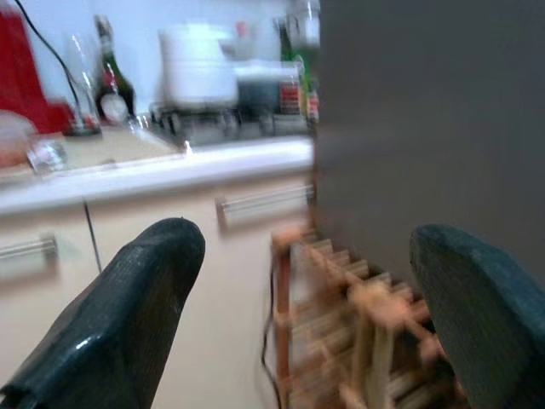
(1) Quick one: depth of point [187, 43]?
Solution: 32 in
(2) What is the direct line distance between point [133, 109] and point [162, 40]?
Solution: 8 in
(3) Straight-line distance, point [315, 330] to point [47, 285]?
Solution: 18 in
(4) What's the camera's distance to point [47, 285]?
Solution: 20 in
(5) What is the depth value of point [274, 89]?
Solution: 39 in
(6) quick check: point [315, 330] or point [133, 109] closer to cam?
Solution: point [315, 330]
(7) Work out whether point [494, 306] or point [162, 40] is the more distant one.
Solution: point [162, 40]
